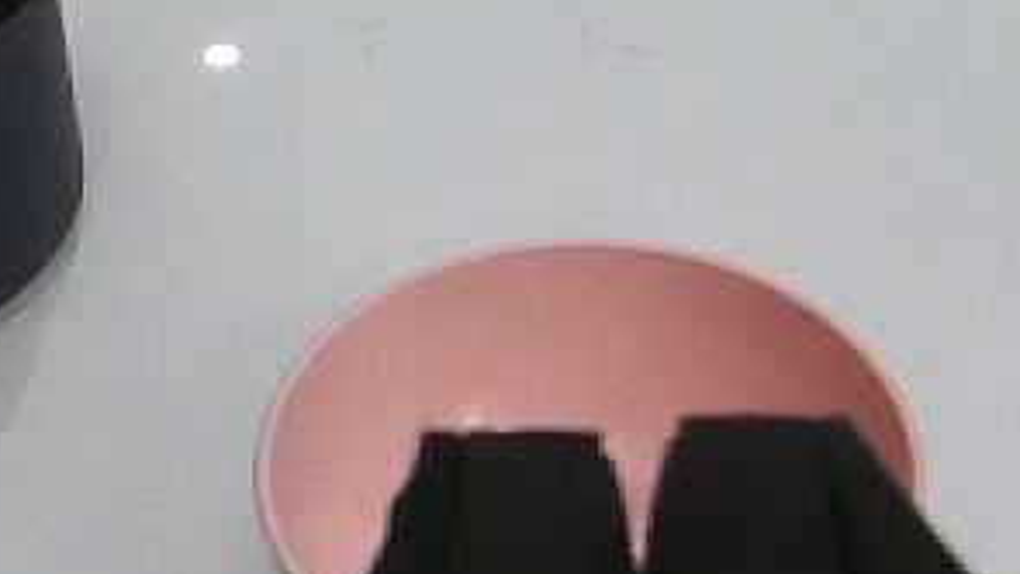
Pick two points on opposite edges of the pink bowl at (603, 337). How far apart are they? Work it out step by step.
Physical size ~ 13.3 cm
Opposite edges: (256, 474), (849, 338)
Size in the image = sqrt((849 - 256)**2 + (474 - 338)**2) = 608 px
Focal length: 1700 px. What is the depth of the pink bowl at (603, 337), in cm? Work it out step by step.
Distance from the camera = focal length * physical size / size in the image = 1700 * 13.3 / 608 = 37.2 cm
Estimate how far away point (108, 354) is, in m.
0.449
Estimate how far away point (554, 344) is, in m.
0.401
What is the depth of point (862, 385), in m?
0.376
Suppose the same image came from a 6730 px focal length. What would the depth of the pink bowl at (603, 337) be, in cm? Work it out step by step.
Distance from the camera = focal length * physical size / size in the image = 6730 * 13.3 / 608 = 147.2 cm
